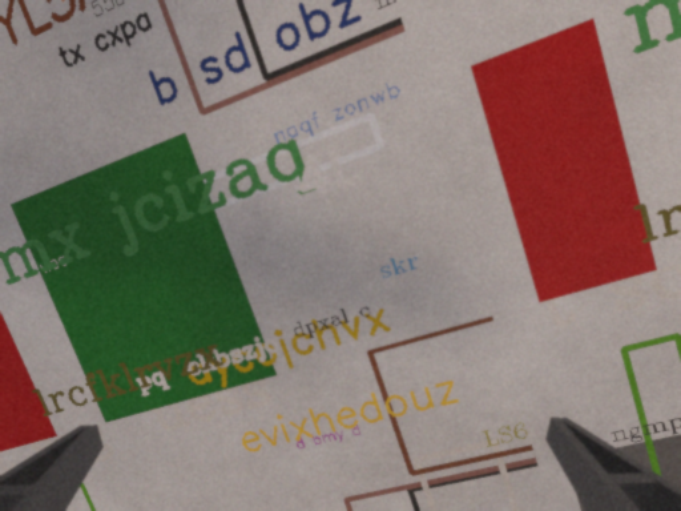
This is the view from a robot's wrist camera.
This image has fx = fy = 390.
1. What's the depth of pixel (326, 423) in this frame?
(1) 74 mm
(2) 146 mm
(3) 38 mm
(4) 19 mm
2
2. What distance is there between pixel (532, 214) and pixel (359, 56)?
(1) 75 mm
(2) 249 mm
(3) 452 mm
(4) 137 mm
1
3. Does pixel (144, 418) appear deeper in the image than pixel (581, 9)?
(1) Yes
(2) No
1
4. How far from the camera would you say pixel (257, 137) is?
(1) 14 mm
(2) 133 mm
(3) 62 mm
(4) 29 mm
2
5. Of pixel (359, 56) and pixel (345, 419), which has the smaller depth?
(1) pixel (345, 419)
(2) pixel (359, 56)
2
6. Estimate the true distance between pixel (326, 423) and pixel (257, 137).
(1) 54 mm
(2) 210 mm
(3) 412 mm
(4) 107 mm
4
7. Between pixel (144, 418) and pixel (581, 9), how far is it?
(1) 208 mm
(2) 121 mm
1
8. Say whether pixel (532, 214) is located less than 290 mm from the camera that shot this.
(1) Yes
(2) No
1
